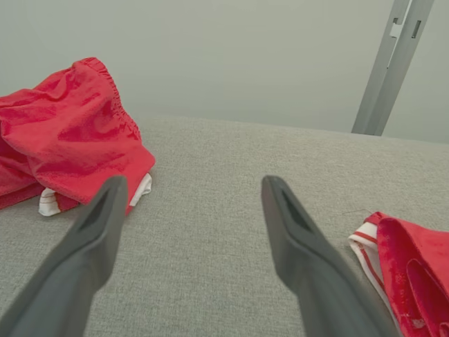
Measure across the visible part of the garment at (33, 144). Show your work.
True size: about 11.0 cm
Edge pixels: (11, 94), (62, 210)
Apparent size = sqrt((62 - 11)^2 + (210 - 94)^2) = 127 px
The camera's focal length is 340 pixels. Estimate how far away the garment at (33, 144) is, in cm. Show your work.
Depth = focal length * true size / apparent size = 340 * 11.0 / 127 = 29.4 cm
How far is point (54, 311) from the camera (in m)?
0.063
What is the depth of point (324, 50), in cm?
70.3
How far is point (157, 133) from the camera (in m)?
0.444
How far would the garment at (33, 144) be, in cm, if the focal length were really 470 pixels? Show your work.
Depth = focal length * true size / apparent size = 470 * 11.0 / 127 = 40.7 cm
